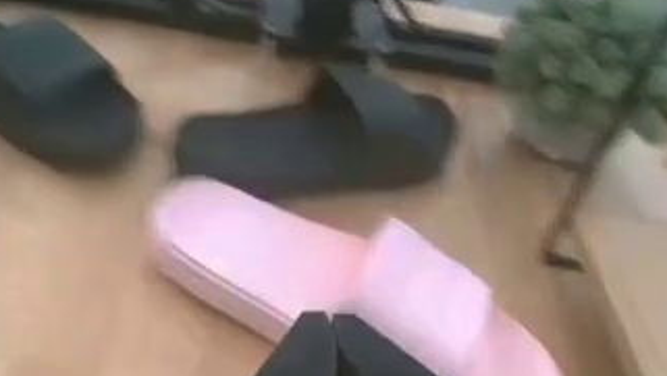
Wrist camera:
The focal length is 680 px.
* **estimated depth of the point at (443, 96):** 26.1 inches
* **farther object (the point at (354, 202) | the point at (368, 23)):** the point at (368, 23)
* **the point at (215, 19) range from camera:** 26.2 inches
